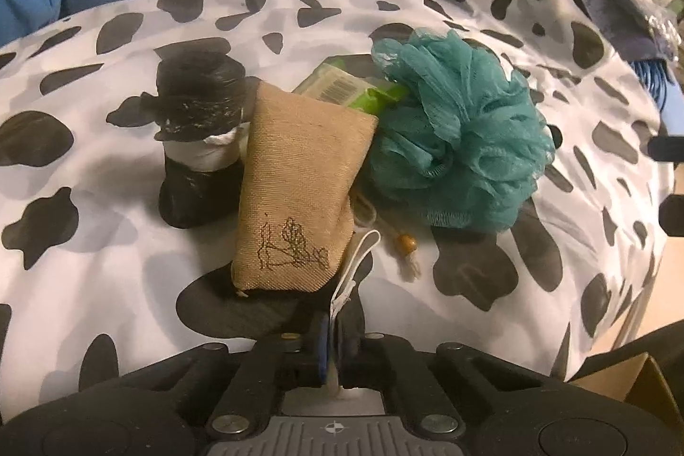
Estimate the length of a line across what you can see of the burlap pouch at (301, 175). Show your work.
Physical size ≈ 9.2 cm
Edges: (277, 289), (318, 101)
Size in the image = √((318 - 277)² + (289 - 101)²) = 192 px
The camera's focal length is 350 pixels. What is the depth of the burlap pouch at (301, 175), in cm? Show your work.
Depth = focal length · physical size / size in the image = 350 · 9.2 / 192 = 16.8 cm
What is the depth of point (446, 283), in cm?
19.5
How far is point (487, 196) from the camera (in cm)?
18.0
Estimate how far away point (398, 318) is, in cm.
17.6
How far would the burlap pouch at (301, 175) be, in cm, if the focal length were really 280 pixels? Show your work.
Depth = focal length · physical size / size in the image = 280 · 9.2 / 192 = 13.4 cm
